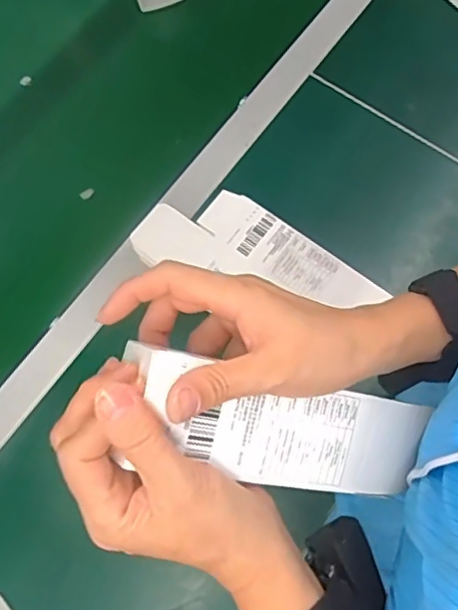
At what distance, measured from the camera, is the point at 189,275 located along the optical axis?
0.303 m

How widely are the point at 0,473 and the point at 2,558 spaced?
0.075 meters

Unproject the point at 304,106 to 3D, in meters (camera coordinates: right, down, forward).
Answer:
(0.093, -0.237, 0.681)

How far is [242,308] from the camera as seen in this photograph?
298 millimetres

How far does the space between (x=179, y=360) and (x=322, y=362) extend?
2.84 inches

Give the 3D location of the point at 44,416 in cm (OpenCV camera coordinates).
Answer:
(-17.8, 10.9, 61.3)

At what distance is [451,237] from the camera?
0.610m

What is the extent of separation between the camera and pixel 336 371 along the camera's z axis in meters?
0.299

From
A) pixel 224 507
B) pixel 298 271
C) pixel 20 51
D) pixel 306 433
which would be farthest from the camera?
pixel 20 51

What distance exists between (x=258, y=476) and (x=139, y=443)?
76 mm

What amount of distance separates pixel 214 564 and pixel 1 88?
85.4 cm

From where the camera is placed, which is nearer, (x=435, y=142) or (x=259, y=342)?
(x=259, y=342)

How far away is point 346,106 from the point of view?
26.39 inches

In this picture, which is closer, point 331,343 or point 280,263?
point 331,343

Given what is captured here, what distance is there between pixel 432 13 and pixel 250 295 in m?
0.583

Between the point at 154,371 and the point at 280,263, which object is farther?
the point at 280,263

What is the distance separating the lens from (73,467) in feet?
0.904

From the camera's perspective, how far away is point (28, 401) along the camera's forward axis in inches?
24.60

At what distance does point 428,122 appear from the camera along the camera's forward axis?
2.129 ft

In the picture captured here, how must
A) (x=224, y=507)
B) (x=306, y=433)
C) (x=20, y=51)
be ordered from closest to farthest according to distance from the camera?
(x=224, y=507) < (x=306, y=433) < (x=20, y=51)

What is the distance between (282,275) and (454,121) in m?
0.282

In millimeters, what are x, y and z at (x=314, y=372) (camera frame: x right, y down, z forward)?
(45, 34, 296)

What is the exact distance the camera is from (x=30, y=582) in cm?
57.0
